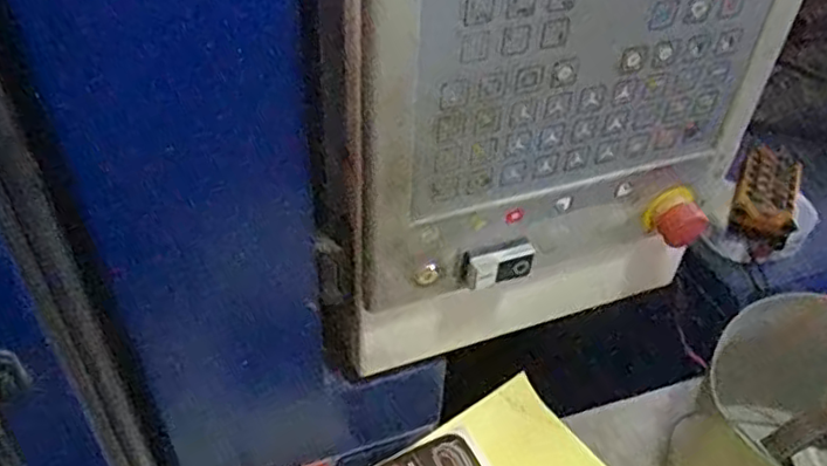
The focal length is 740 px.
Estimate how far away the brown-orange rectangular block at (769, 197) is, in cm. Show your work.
Opposite edges: (765, 144), (765, 247)
Physical size ≈ 13.4 cm
Apparent size = 247 - 144 = 103 px
Distance = focal length × physical size / apparent size = 740 × 13.4 / 103 = 96.3 cm
